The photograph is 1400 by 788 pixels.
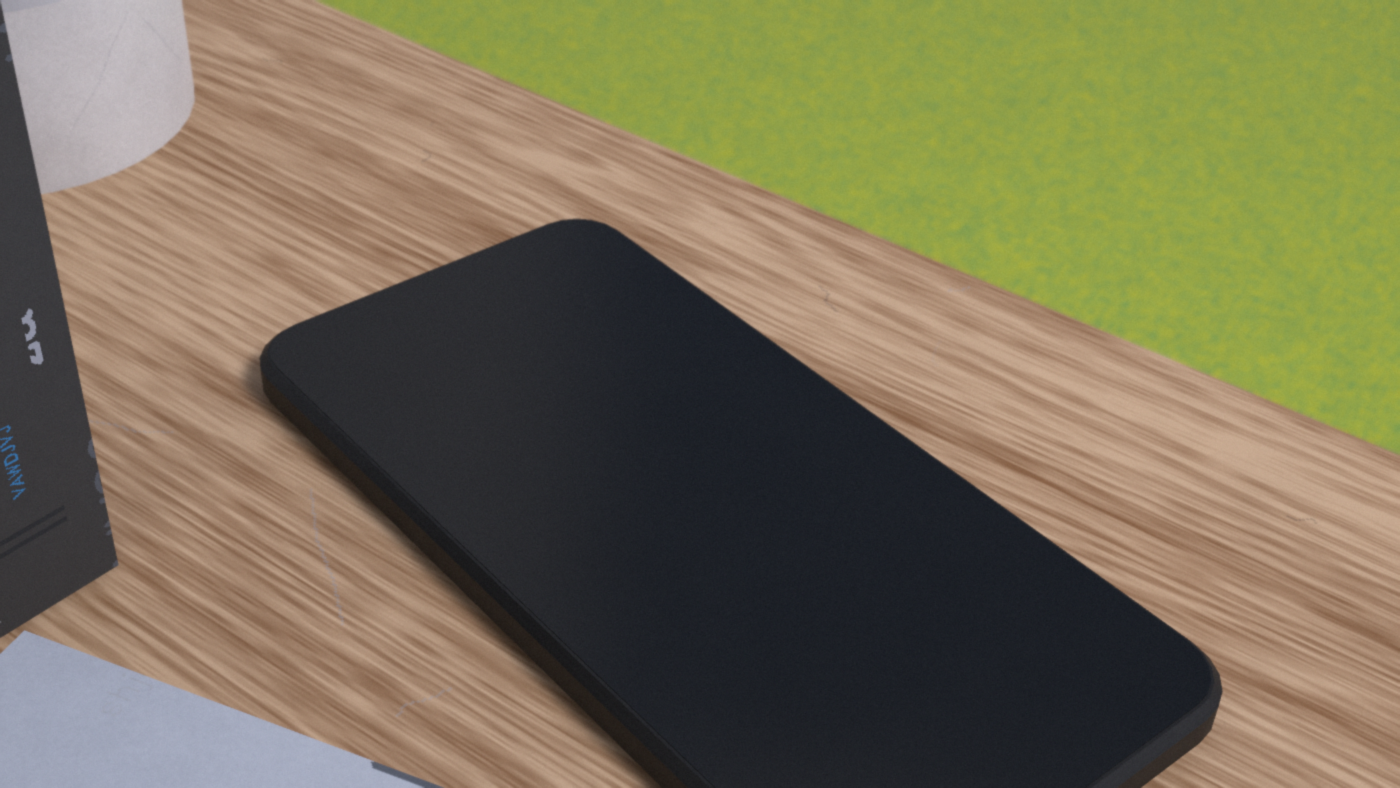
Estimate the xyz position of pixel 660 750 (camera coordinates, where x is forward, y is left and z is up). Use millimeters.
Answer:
(252, 5, -49)

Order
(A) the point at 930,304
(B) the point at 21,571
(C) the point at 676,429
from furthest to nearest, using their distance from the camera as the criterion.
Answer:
1. (A) the point at 930,304
2. (C) the point at 676,429
3. (B) the point at 21,571

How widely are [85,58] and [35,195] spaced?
12.7 centimetres

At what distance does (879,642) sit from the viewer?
26.9cm

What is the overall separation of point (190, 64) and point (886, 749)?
9.28 inches

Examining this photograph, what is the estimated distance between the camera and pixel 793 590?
27.7cm

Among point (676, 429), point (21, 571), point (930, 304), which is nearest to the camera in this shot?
point (21, 571)

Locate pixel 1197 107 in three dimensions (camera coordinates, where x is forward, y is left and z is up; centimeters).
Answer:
(237.5, -64.6, 37.2)

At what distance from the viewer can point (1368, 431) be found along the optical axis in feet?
6.08

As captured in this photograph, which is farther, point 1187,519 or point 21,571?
point 1187,519

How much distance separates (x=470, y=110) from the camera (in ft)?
1.32

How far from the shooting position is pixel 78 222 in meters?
0.36

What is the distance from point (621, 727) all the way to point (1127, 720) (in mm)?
72

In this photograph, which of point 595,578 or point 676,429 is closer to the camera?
point 595,578

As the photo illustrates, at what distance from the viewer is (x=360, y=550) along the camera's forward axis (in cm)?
29.1

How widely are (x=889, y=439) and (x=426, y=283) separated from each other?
0.300 ft

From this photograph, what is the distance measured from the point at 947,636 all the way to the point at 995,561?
0.02m

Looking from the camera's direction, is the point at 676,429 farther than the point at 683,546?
Yes

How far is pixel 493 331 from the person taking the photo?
0.33 m

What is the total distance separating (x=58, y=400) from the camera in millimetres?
261

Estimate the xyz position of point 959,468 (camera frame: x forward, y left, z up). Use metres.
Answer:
(0.314, -0.045, -0.013)

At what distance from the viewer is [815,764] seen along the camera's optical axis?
0.821ft

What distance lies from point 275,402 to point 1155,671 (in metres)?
0.15
